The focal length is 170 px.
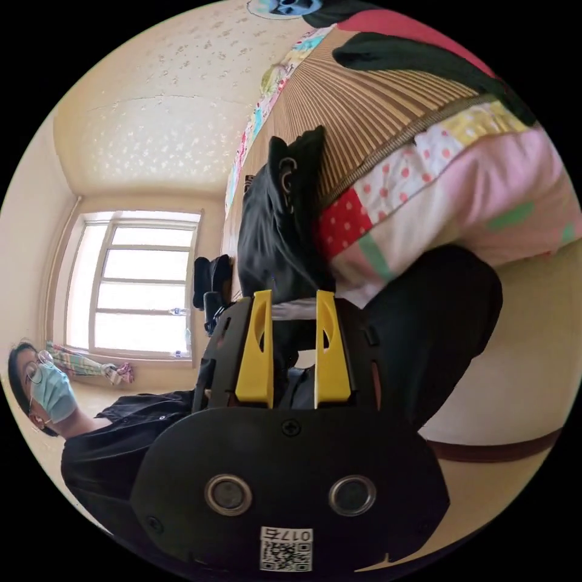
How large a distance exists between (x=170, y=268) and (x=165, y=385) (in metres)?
1.659

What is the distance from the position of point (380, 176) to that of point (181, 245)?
2.851 m

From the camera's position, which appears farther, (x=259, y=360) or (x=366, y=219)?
(x=366, y=219)

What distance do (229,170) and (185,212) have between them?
916 millimetres

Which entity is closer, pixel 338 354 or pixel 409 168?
pixel 338 354

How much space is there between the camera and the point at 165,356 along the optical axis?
188.8 centimetres

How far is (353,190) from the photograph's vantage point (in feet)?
0.613

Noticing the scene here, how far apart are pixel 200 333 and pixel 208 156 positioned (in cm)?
231.6

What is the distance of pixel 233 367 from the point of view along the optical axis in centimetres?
6.9

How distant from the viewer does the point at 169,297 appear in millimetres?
2048

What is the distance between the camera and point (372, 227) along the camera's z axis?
188mm

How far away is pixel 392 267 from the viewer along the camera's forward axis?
0.660ft

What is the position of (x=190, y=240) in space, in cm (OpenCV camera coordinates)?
(-157.6, -91.0, 231.2)

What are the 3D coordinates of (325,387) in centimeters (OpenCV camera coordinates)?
(1.5, 3.6, 6.2)

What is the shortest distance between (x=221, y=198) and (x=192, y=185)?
1.708ft

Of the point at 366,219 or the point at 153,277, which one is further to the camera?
the point at 153,277

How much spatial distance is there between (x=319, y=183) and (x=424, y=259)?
199 mm

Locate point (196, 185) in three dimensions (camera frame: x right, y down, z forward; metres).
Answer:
(-1.416, -1.703, 1.972)

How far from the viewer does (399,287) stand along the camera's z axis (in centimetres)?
20.9

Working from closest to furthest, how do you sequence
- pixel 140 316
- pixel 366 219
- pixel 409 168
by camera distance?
pixel 409 168, pixel 366 219, pixel 140 316

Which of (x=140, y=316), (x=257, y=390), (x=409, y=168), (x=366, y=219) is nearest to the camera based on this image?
(x=257, y=390)

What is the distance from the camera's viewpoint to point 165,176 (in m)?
1.600

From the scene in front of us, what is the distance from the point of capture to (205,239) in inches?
86.66
